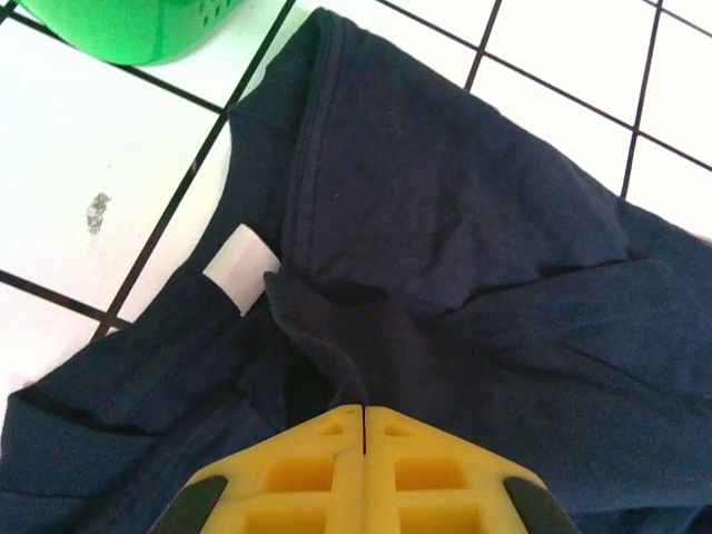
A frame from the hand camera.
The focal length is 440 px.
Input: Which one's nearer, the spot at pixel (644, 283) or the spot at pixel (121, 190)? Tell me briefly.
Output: That's the spot at pixel (121, 190).
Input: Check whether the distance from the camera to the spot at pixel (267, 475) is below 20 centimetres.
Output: Yes
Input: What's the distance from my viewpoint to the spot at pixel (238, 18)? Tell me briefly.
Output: Somewhere near 20.8 centimetres.
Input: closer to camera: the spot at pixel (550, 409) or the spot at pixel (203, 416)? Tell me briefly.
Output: the spot at pixel (203, 416)
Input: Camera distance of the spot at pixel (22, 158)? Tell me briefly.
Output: Close to 17.2 centimetres.
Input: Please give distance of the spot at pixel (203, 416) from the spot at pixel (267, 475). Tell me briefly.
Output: Looks like 10.1 centimetres.
